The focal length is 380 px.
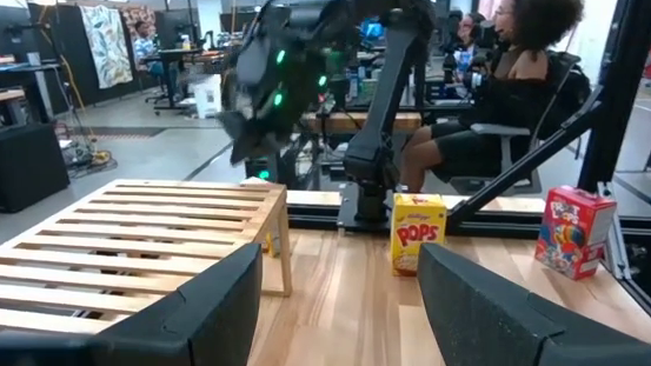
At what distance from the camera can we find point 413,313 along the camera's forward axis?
1.676 ft

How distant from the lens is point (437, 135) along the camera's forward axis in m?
1.92

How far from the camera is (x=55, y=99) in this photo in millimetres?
3959

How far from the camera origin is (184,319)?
0.06 metres

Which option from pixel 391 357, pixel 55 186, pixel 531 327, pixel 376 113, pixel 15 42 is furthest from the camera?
pixel 15 42

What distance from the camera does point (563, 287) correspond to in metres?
0.56

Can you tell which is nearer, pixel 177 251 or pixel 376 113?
pixel 177 251

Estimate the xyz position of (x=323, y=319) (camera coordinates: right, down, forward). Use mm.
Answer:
(-4, 181, 500)

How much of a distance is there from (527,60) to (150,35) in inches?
190.77

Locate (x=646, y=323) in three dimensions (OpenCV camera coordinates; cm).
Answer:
(40.9, 17.9, 49.1)

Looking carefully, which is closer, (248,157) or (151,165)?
(248,157)

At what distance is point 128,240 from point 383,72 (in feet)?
1.65

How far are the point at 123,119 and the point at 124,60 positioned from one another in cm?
75.5

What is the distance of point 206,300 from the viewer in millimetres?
68

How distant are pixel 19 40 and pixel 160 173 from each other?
1.85m

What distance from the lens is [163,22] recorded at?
494.3cm

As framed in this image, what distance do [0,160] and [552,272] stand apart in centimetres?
322.8

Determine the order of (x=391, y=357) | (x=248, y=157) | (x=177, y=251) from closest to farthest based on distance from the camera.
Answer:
(x=177, y=251) < (x=391, y=357) < (x=248, y=157)

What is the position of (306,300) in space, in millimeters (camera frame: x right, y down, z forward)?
(-27, 168, 537)

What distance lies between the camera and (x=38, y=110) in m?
3.45

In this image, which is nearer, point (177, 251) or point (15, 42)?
point (177, 251)

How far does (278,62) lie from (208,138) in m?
4.03

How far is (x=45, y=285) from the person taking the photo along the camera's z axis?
314mm
